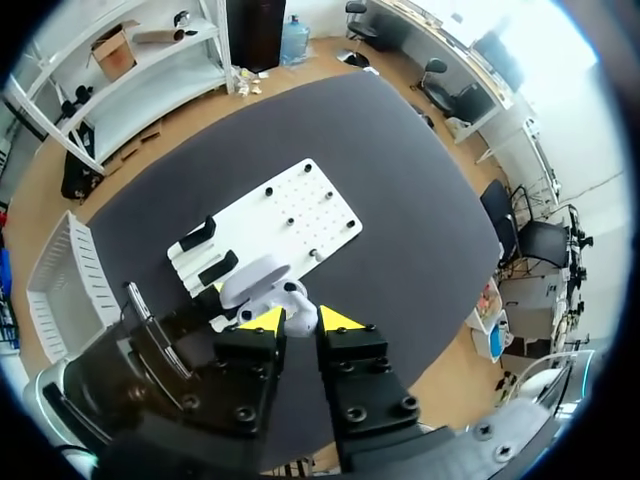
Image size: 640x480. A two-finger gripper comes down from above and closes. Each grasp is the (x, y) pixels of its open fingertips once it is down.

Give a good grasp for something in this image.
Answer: [[194, 226], [207, 247]]

